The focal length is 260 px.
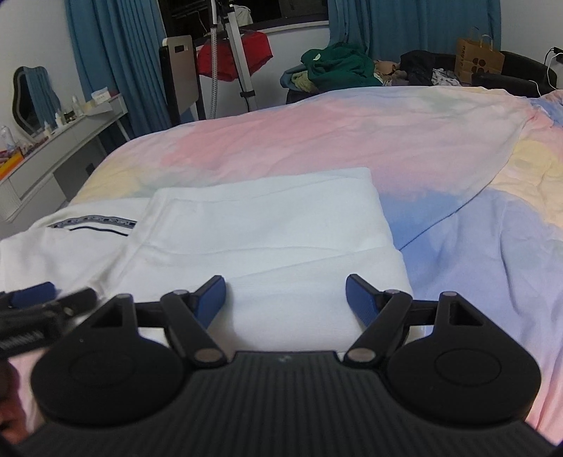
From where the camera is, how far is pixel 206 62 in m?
1.238

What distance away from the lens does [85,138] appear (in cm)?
126.6

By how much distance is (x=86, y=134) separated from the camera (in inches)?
50.18

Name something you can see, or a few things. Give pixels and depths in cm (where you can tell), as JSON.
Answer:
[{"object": "white garment", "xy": [253, 225]}, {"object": "pastel bedspread", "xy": [352, 141], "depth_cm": 44.4}]

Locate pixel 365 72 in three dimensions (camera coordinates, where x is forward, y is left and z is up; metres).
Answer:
(1.256, -0.442, 0.845)

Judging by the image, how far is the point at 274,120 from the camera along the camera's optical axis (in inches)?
22.37

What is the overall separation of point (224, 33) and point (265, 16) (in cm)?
72.5

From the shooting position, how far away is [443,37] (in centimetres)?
122.3

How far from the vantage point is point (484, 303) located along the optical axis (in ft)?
0.608

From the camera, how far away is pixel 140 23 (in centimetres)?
130.3

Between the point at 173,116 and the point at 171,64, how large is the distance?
252 mm

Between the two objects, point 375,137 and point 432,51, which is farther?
point 432,51

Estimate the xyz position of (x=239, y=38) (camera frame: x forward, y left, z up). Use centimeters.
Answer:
(100.1, 22.7, 87.0)

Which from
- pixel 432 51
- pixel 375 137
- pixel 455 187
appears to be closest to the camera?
pixel 455 187

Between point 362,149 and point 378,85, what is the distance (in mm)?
1094

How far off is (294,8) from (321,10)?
0.193m

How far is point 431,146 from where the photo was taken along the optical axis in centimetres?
39.4
